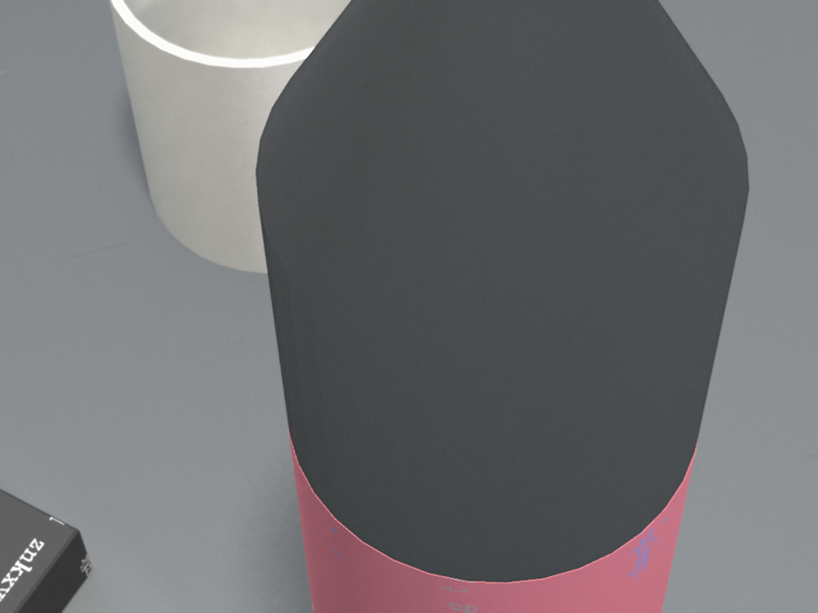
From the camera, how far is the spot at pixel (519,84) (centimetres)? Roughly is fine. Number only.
28
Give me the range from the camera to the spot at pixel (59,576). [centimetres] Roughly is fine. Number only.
52
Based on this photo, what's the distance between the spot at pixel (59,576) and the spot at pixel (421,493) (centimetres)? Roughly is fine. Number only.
21
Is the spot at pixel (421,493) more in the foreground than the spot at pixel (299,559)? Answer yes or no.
yes
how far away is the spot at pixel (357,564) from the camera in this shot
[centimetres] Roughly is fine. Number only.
38
